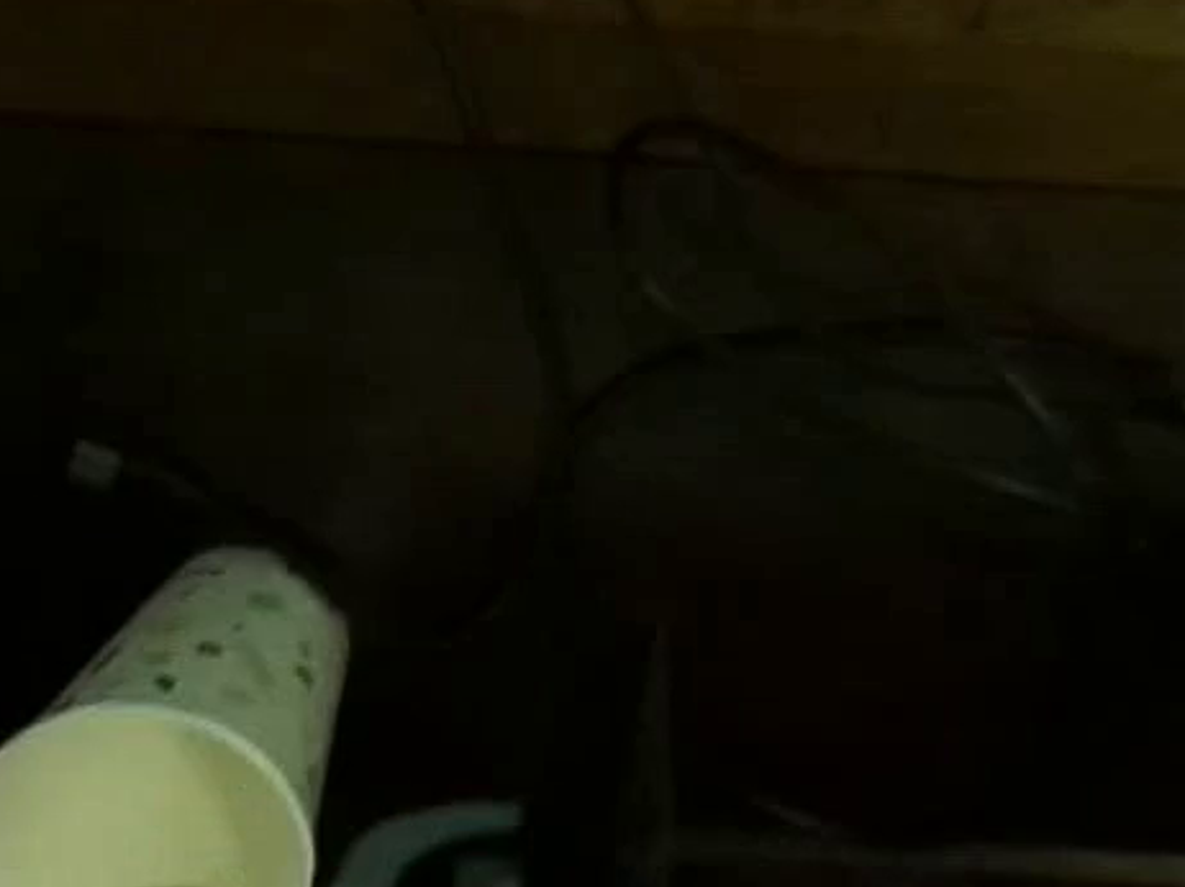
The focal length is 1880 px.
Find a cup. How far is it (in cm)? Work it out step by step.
Pixel: (142, 798)
Endpoints: (24, 728), (324, 772)
Size in the image = sqrt((324 - 24)**2 + (772 - 728)**2) = 303 px
True size ~ 7.3 cm
Distance = focal length * true size / size in the image = 1880 * 7.3 / 303 = 45.3 cm
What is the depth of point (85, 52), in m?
0.499
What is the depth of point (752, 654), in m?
0.582
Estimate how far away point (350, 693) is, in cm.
58.4
